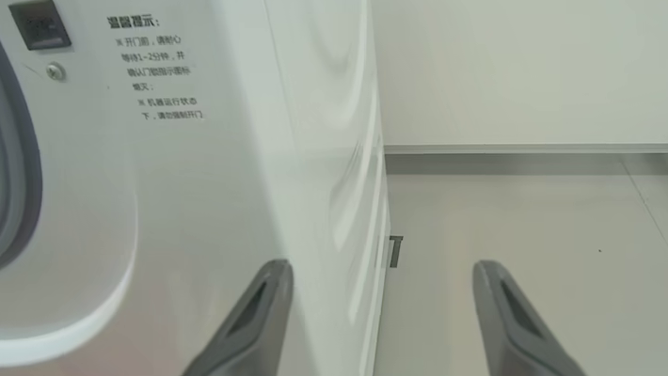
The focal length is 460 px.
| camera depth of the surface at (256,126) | 23.1 cm. |
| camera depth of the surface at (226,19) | 20.6 cm. |
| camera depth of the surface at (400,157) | 110.1 cm. |
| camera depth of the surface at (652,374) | 53.3 cm. |
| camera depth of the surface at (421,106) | 89.7 cm. |
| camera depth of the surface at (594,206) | 83.8 cm. |
